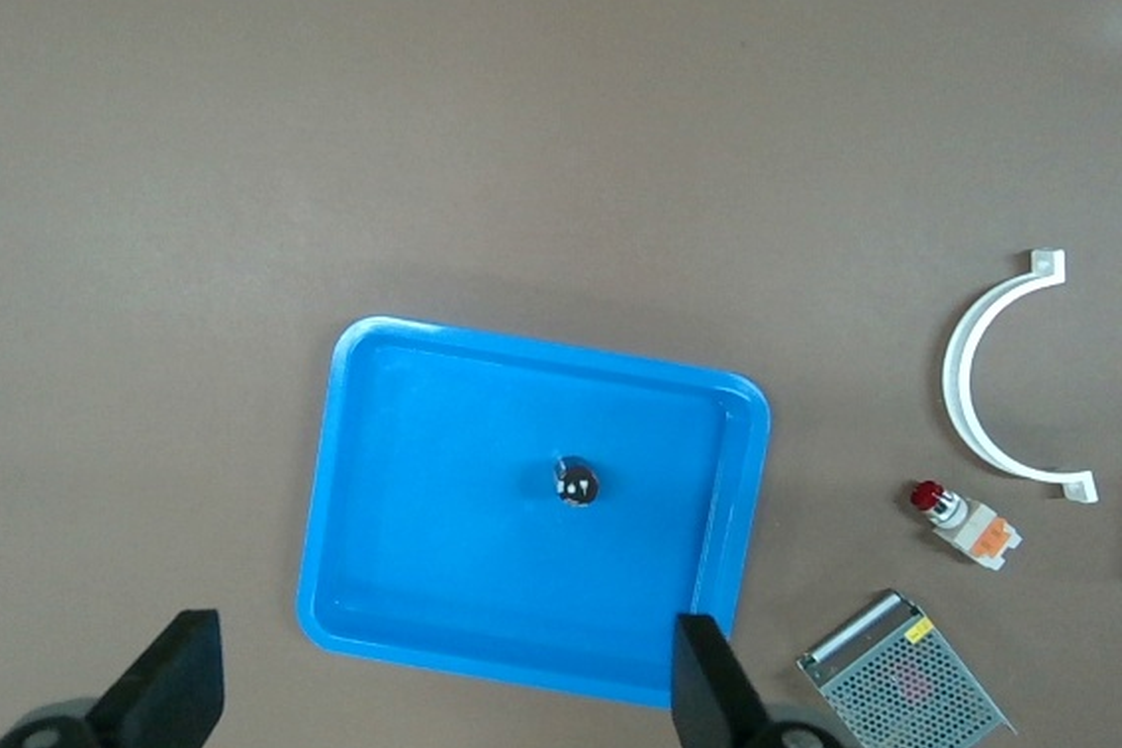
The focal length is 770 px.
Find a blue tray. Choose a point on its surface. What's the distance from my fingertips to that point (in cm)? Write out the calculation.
Where the fingertips would meet: at (446, 656), depth ≈ 16.4 cm
Blue tray: at (452, 561), depth ≈ 61.3 cm
Forward = object depth - fingertip depth = 61.3 - 16.4 = 44.9 cm
Right of the fingertips ≈ -2.4 cm
Down from the fingertips ≈ 9.3 cm
Total distance = √(forward² + right² + down²) = √(44.9² + (-2.4)² + 9.3²) = 45.9 cm
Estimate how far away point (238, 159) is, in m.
0.596
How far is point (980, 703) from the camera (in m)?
0.579
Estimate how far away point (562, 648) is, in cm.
61.3
